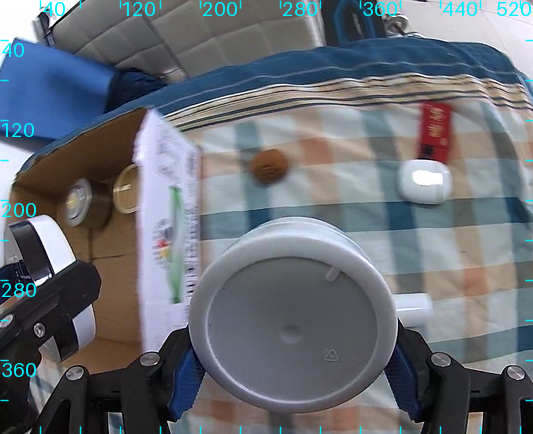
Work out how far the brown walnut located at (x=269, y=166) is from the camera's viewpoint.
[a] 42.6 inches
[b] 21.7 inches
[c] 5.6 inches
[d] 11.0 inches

d

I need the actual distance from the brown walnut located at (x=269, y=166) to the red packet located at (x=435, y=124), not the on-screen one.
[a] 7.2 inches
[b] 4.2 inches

a

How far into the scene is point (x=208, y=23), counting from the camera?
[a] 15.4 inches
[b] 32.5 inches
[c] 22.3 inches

c

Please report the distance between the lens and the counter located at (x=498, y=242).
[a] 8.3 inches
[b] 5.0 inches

a

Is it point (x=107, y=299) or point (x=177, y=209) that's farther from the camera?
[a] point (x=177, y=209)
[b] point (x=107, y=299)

b

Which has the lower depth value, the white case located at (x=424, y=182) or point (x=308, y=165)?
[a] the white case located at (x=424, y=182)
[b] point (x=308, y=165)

a

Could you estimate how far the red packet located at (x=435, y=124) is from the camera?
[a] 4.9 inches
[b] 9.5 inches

b

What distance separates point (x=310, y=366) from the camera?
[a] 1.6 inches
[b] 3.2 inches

b

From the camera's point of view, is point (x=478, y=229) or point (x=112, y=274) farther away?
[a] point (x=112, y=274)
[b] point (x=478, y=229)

a

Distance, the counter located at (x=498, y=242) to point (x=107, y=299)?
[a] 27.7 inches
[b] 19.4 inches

b

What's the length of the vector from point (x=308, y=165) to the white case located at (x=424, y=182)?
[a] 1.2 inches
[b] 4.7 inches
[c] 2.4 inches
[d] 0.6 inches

b

